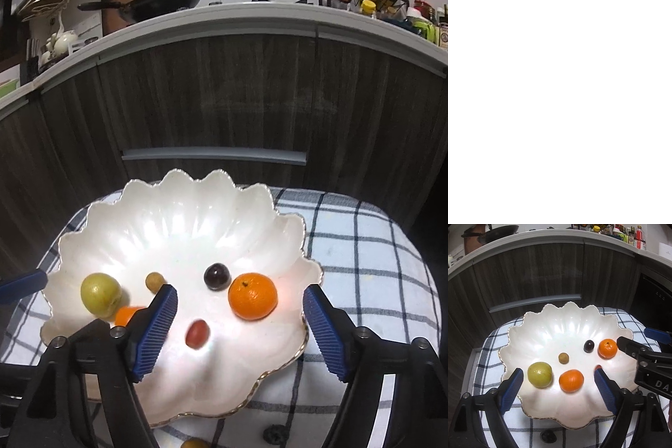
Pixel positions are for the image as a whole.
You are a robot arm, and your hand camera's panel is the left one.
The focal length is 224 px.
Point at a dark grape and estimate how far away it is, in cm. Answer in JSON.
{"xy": [216, 276], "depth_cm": 22.3}
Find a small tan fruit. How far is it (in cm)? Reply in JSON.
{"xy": [155, 280], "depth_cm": 22.2}
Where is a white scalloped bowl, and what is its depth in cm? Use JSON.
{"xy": [179, 209], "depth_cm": 29.1}
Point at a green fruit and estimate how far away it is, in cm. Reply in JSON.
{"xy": [100, 294], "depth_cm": 18.3}
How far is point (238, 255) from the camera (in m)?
0.263
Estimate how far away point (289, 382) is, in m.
0.166
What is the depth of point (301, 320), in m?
0.153
